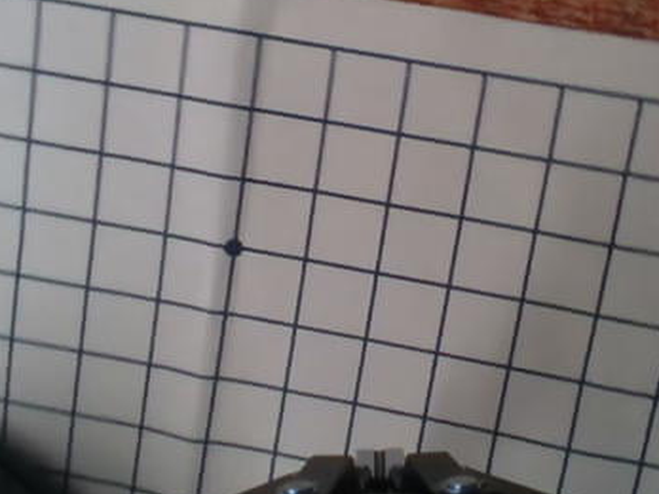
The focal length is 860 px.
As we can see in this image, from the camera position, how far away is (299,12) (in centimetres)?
26.4

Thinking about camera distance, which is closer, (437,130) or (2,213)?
(437,130)

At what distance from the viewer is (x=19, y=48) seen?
281 mm

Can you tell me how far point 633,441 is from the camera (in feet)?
0.891

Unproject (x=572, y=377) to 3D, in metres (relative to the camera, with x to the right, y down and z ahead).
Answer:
(0.078, 0.042, 0.271)

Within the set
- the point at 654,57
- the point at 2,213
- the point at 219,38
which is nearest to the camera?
the point at 654,57

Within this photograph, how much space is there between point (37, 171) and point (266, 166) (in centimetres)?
7.6

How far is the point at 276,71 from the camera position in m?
0.269

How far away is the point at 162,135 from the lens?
0.279 metres

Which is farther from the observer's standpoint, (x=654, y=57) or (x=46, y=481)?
(x=46, y=481)

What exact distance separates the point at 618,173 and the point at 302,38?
0.106 meters

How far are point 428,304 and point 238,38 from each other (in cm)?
10.3

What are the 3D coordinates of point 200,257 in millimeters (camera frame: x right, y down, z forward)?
(-42, 3, 284)

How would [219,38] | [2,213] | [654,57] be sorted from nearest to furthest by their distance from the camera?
1. [654,57]
2. [219,38]
3. [2,213]

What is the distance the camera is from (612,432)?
27.2 centimetres

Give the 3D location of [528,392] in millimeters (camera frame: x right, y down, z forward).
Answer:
(64, 47, 274)

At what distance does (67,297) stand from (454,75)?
14.7cm

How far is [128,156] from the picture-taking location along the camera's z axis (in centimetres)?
28.2

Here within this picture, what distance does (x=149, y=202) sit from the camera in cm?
28.4

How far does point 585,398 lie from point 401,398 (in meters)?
0.059

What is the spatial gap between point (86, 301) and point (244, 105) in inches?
3.37

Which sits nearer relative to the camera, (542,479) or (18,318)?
(542,479)

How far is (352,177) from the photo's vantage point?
0.890ft
